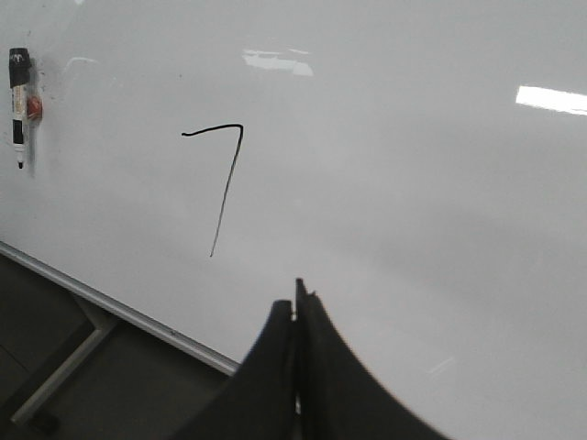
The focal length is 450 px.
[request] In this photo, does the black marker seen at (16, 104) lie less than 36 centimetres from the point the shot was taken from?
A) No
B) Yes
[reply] A
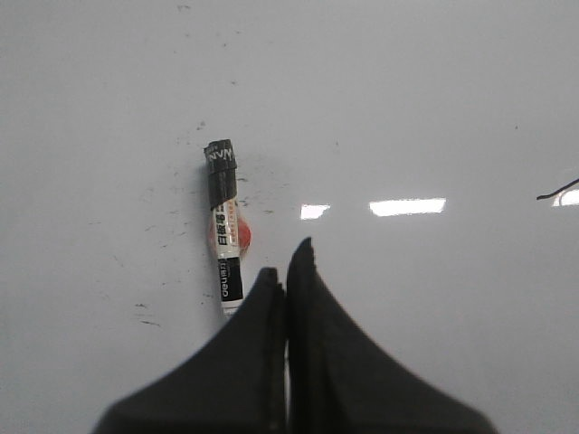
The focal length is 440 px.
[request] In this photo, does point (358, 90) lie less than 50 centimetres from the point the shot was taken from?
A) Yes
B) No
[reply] A
